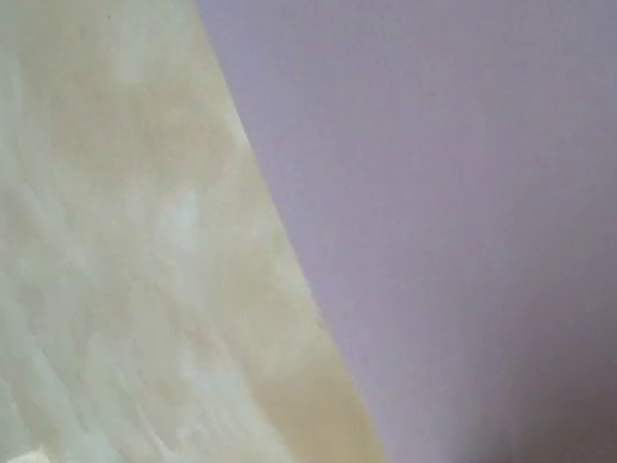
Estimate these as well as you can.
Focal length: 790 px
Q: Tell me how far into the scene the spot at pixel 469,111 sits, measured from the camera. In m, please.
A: ~0.076 m.
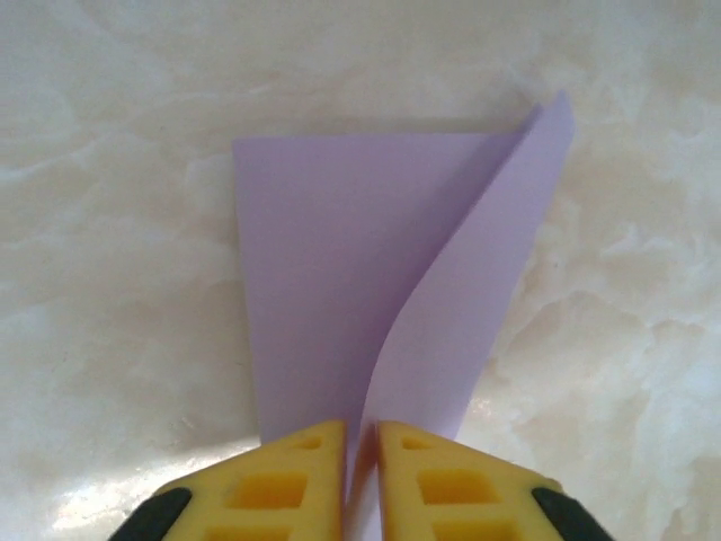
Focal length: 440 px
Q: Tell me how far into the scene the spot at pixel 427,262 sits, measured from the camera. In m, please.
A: ~0.112 m.
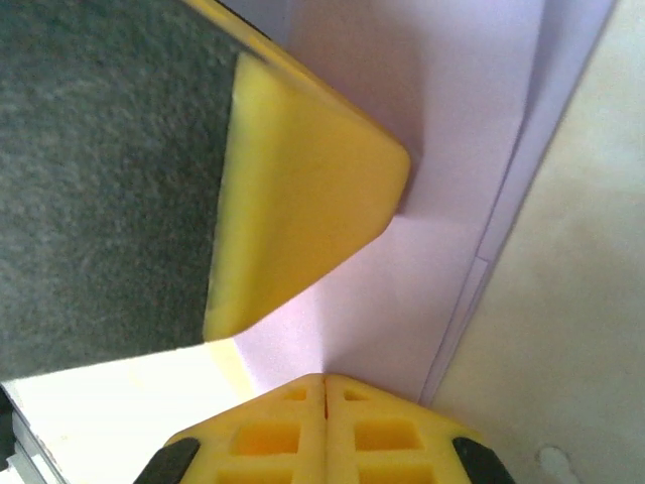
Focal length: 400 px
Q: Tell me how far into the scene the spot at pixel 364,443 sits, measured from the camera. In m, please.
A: ~0.072 m.
